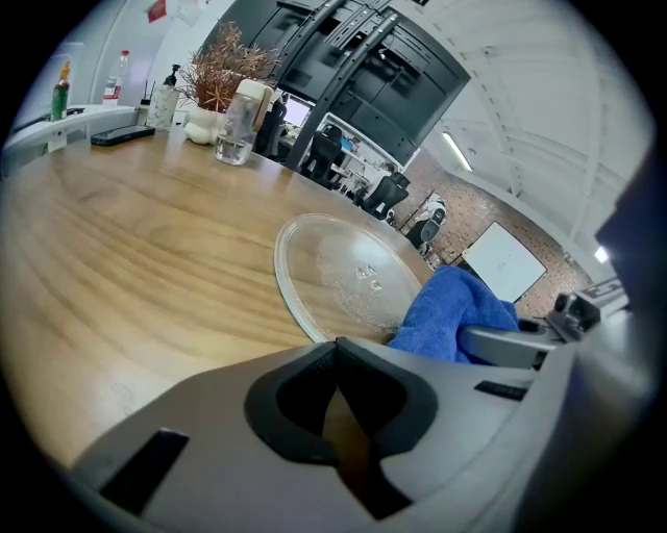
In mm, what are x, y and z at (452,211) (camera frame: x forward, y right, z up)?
(3473, 3083, 1383)

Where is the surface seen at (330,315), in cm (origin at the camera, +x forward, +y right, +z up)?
(13.6, -0.4, -4.6)

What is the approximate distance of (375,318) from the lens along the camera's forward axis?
0.164 meters

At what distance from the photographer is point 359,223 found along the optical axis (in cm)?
38.9

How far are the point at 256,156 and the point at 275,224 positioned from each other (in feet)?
1.072

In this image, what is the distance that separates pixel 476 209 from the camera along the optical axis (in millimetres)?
2981

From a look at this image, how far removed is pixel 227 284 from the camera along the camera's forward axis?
105mm

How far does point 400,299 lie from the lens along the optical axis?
0.704 ft

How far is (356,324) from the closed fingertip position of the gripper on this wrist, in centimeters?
3.8

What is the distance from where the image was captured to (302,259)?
0.166 meters

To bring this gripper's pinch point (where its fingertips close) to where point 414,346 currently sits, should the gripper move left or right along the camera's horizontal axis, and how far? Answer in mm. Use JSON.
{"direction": "right", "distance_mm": 65}

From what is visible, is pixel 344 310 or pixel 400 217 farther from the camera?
pixel 400 217

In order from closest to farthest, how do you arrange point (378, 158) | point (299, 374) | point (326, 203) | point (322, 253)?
1. point (299, 374)
2. point (322, 253)
3. point (326, 203)
4. point (378, 158)

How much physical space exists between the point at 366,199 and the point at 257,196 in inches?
97.07

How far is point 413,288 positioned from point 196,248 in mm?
298

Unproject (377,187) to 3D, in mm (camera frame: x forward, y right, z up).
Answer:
(2201, 639, 1157)

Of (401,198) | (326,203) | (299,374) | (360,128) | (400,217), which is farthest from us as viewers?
(400,217)

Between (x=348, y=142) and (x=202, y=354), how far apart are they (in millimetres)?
3553

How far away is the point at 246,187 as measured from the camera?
21.4 centimetres

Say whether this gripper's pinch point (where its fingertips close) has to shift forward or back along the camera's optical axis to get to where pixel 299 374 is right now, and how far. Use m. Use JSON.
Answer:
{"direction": "back", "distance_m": 0.047}

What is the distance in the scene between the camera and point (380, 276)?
231 mm

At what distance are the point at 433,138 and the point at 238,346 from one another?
15.732ft

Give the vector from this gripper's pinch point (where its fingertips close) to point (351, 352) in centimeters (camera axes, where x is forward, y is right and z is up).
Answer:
(-2.7, 0.1, 0.3)

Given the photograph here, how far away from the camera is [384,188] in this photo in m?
2.196

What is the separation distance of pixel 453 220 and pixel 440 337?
4591 mm

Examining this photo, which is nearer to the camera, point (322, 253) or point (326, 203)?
point (322, 253)

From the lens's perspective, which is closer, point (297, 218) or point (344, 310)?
point (344, 310)
